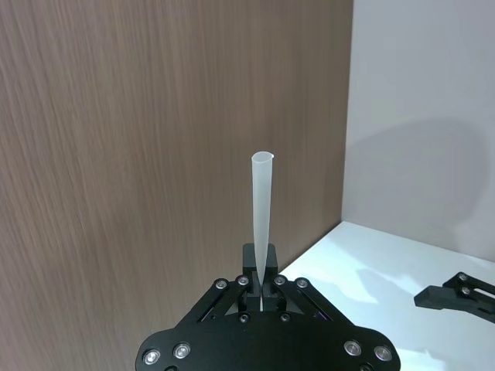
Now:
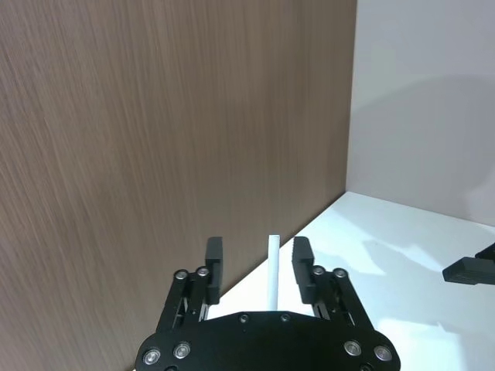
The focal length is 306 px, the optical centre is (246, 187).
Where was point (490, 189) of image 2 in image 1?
[476, 223]
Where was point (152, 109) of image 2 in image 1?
[167, 147]
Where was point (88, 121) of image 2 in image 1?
[112, 158]
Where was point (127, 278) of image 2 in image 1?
[136, 299]
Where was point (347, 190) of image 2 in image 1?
[343, 220]
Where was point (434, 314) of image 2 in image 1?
[422, 342]
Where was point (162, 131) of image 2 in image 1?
[174, 165]
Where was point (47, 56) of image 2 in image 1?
[84, 105]
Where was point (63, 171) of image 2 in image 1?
[89, 201]
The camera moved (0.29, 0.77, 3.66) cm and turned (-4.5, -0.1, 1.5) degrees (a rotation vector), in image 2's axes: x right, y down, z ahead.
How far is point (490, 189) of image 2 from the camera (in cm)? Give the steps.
Match in image 1: (476, 223)
Lens distortion: small
With the camera's turn undone = (476, 223) rotated by (4.5, 0.1, -1.5) degrees = (476, 193)
Parallax in x = 476 − 490 = -14 px
Pixels from centre = 476 − 246 = 230 px
Depth = (focal length × move right − pixels from centre × move ahead) ÷ parallax = (306 × 0.29 − 230 × 3.66) ÷ (-14) = (88.74 − 841.8) ÷ (-14) = -753.06 ÷ (-14) = 53.8 cm
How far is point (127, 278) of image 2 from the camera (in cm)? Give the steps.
Match in image 1: (136, 299)
Lens distortion: small
With the camera's turn undone = (136, 299) rotated by (4.5, 0.1, -1.5) degrees = (142, 275)
Parallax in x = 142 − 127 = 15 px
Pixels from centre = 142 − 246 = -104 px
Depth = (focal length × move right − pixels from centre × move ahead) ÷ parallax = (306 × 0.29 − (-104) × 3.66) ÷ 15 = (88.74 − (-380.64)) ÷ 15 = 469.38 ÷ 15 = 31.3 cm
